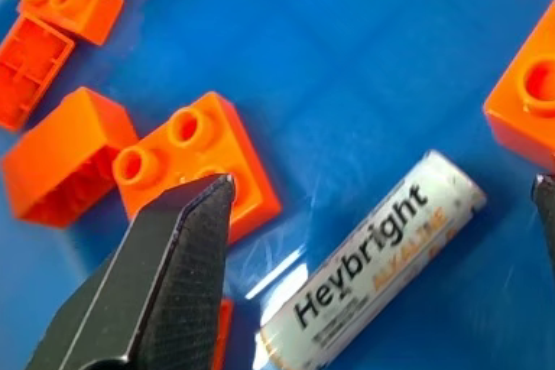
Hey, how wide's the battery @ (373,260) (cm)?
1.4cm.

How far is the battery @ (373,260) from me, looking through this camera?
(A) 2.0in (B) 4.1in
(B)

